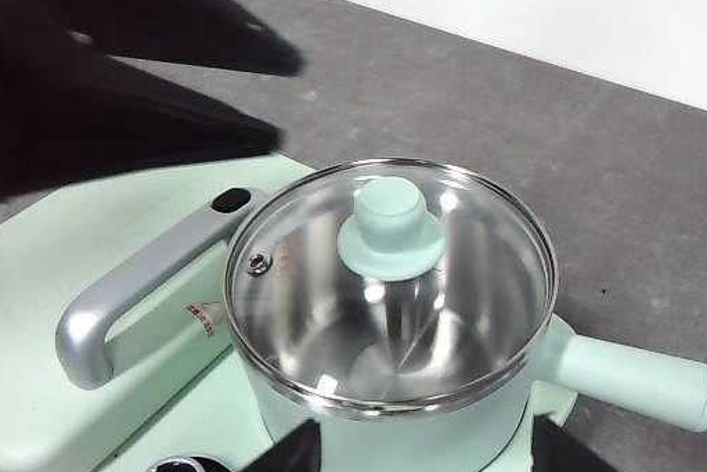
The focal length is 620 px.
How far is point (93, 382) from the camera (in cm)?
31.2
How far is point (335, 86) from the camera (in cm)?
68.9
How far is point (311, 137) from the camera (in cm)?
62.3
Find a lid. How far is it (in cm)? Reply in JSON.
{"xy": [390, 283], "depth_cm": 28.8}
